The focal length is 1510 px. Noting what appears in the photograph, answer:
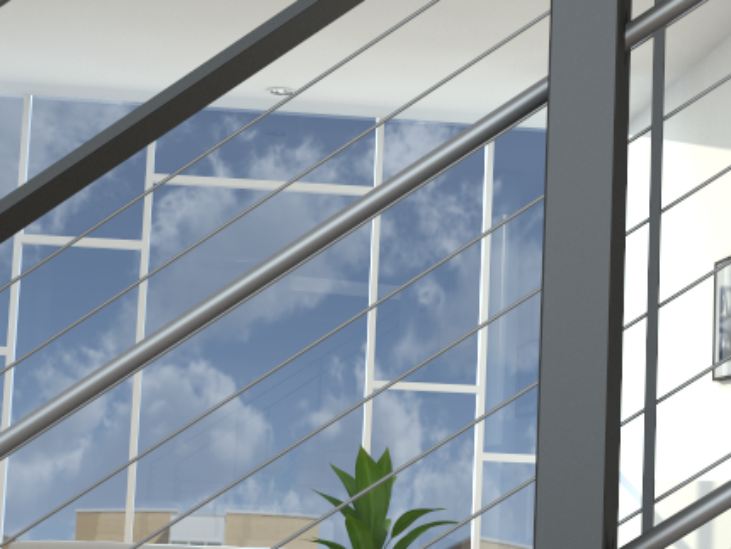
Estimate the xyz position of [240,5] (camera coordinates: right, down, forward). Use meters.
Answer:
(-0.43, -0.92, 5.22)

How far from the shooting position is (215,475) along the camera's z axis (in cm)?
651

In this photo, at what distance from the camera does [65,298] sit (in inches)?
258

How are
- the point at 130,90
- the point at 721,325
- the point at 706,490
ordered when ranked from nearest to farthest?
the point at 706,490 < the point at 721,325 < the point at 130,90

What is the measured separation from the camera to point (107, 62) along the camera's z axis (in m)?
6.02

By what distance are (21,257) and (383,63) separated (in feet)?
6.12

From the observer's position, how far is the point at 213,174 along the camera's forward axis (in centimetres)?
668

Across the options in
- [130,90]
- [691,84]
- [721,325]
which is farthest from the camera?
[130,90]

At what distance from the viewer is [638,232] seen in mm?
6363

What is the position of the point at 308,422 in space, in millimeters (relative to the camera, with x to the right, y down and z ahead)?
(-249, 648, 6577)

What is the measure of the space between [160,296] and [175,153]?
25.1 inches

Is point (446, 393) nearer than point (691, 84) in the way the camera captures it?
No

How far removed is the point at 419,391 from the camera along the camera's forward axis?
6.64 meters

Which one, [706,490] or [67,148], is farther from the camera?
[67,148]

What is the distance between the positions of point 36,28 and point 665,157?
2.48 meters

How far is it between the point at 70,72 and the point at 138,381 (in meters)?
1.34

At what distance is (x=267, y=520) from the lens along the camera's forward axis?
6508 mm

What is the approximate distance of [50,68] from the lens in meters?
6.17

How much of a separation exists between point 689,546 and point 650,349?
3.54 metres

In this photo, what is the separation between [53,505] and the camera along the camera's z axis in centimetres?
643

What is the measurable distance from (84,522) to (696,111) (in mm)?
3065

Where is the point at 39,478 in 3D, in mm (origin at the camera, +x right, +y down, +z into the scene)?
(-1395, 875, 6445)
